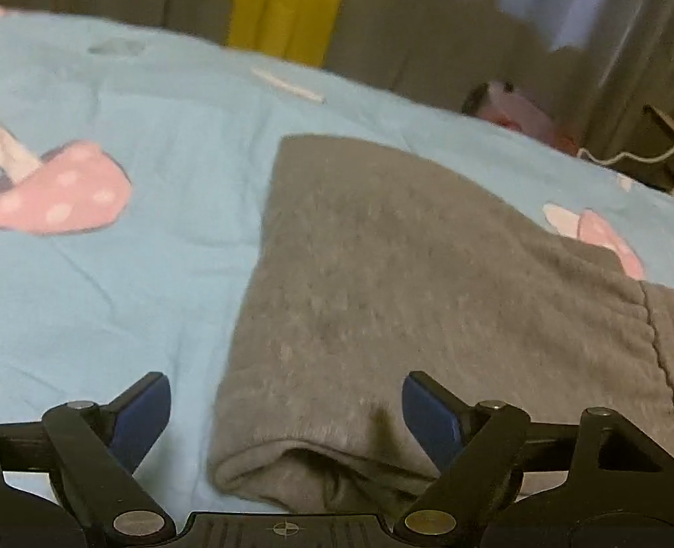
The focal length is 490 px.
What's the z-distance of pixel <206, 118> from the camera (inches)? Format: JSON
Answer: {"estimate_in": 16.2}
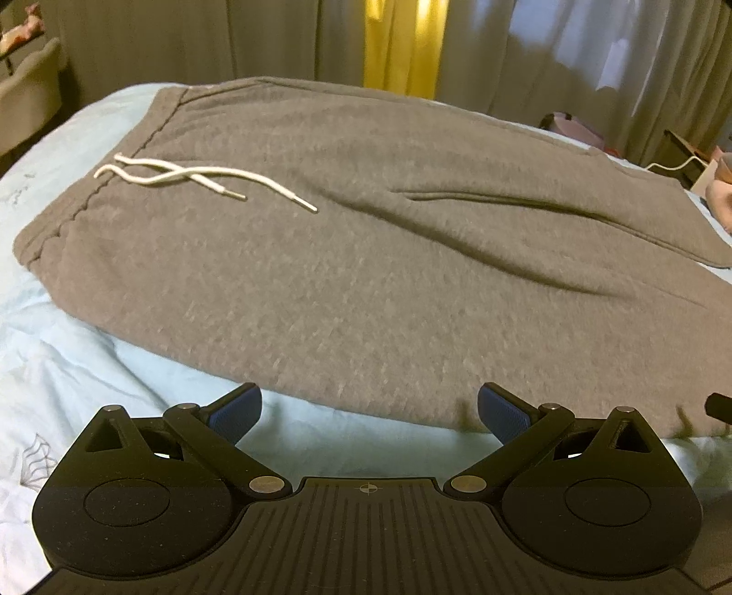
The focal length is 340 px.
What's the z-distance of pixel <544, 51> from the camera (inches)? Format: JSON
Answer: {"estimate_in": 36.4}
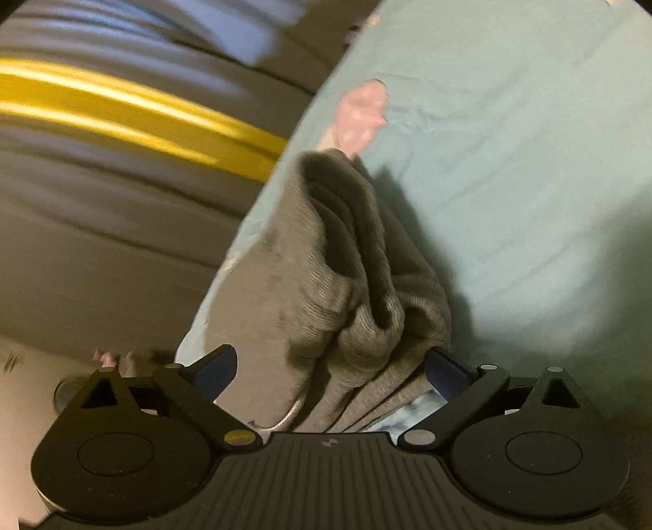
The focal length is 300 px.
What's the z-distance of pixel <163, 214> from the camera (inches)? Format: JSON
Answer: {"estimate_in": 49.6}
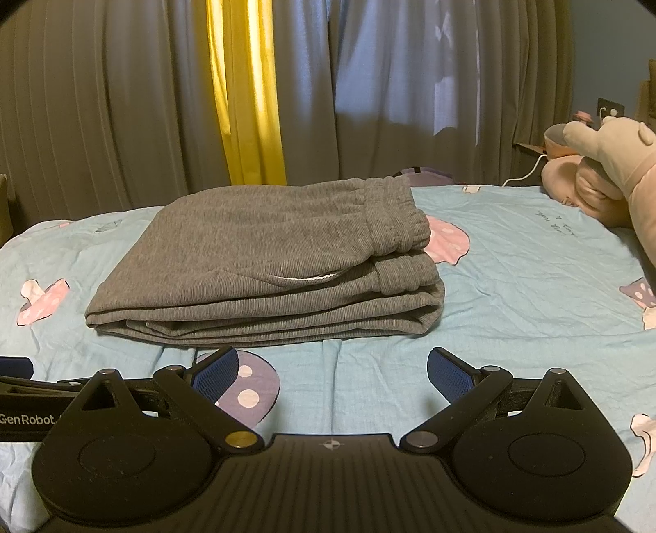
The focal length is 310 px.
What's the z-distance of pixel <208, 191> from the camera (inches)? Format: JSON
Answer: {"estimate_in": 16.5}
